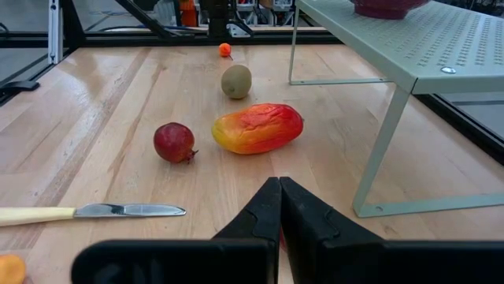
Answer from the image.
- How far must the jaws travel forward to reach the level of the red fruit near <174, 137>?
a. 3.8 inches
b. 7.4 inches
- b.
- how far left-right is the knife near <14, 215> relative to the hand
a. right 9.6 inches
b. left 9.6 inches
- b.
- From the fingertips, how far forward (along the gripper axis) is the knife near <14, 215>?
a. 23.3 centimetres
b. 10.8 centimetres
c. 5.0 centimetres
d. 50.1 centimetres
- b.
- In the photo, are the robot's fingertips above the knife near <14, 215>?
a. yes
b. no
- a.
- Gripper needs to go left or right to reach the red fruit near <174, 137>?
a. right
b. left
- b.
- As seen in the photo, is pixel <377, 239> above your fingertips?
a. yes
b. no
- b.
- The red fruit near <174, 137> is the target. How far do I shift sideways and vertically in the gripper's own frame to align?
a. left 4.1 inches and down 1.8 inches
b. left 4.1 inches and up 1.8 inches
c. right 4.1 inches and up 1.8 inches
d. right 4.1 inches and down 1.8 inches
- a.
